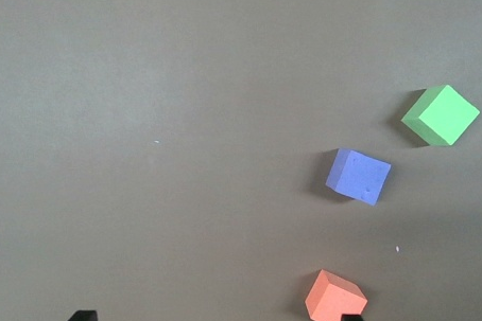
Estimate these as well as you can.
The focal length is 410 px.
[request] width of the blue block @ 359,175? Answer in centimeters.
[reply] 7.2 centimeters.
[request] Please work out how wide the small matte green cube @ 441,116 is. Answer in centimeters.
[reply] 7.8 centimeters.
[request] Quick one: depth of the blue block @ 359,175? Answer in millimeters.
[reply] 557 millimeters.
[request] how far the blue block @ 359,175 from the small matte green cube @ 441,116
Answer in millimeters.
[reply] 135 millimeters.
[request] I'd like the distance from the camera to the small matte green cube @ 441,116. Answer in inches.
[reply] 21.7 inches.
